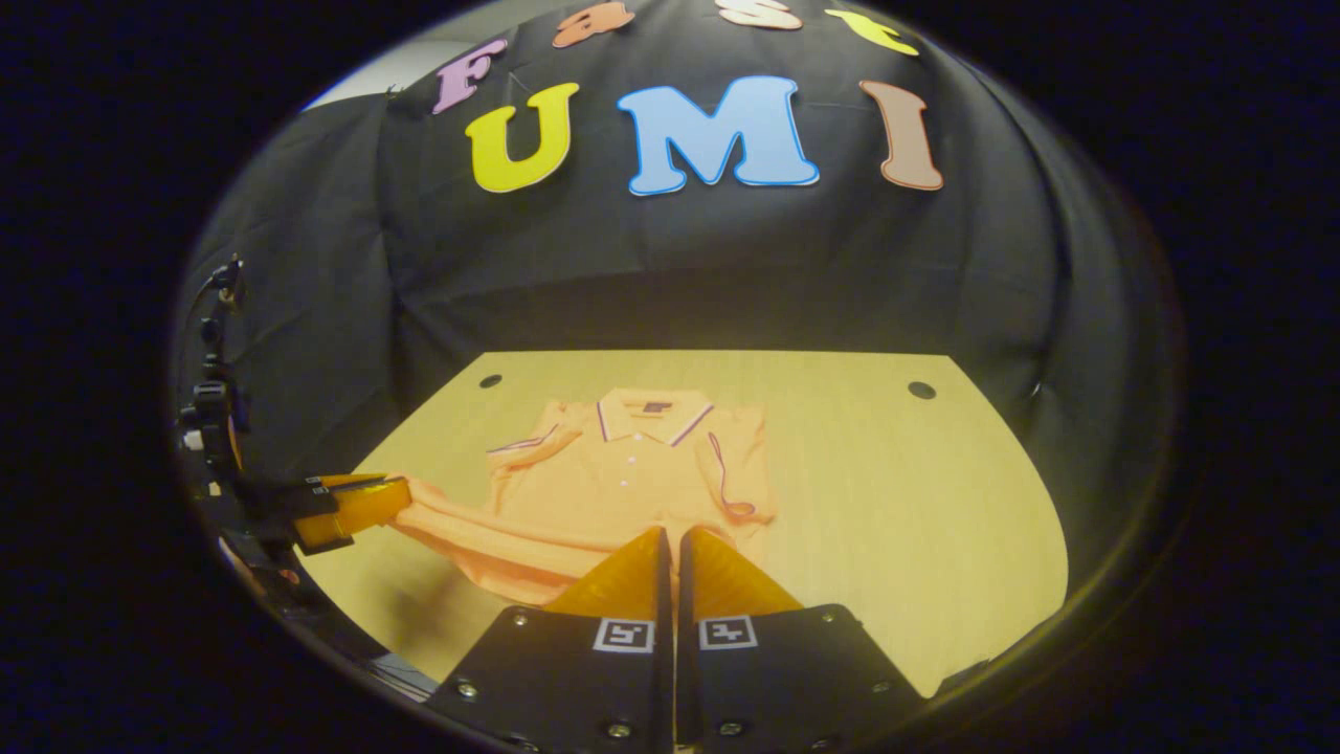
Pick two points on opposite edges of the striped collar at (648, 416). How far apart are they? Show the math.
Physical size ~ 15.3 cm
Edge pixels: (597, 415), (700, 418)
Size in pixels = sqrt((700 - 597)**2 + (418 - 415)**2) = 103 px
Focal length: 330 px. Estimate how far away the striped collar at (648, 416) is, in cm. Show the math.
Distance = focal length * physical size / size in pixels = 330 * 15.3 / 103 = 49.0 cm
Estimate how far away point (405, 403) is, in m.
0.942
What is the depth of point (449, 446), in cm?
45.2
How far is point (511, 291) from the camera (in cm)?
70.3
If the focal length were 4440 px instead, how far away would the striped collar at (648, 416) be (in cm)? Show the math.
Distance = focal length * physical size / size in pixels = 4440 * 15.3 / 103 = 659.5 cm
